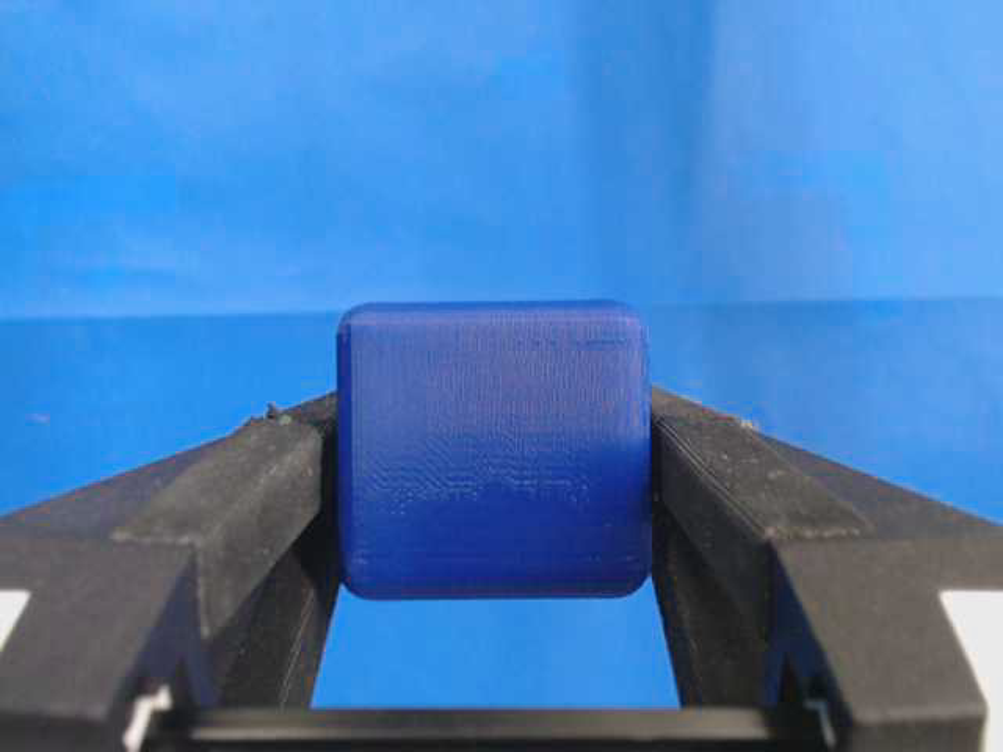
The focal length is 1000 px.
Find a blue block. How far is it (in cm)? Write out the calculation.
Location: (496, 434)
Edges: (339, 450), (649, 450)
Size in the image = 649 - 339 = 310 px
Real size ~ 4.2 cm
Distance = focal length * real size / size in the image = 1000 * 4.2 / 310 = 13.5 cm
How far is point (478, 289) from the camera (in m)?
0.391
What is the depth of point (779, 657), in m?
0.100
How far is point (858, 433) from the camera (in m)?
0.389
